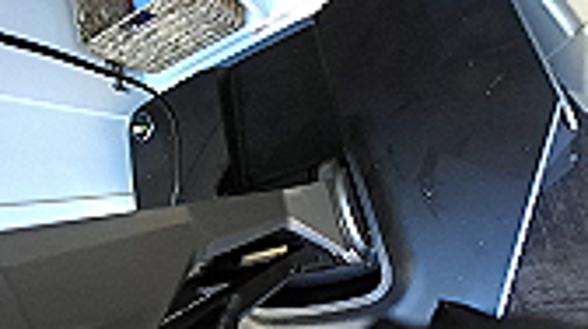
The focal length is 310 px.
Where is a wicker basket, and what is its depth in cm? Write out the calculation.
Location: (155, 36)
Endpoints: (82, 36), (222, 36)
Apparent span = 222 − 82 = 140 px
Physical span ≈ 30.1 cm
Depth = focal length × physical span / apparent span = 310 × 30.1 / 140 = 66.7 cm
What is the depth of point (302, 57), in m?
0.504
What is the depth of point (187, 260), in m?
0.142
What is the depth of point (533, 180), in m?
0.321
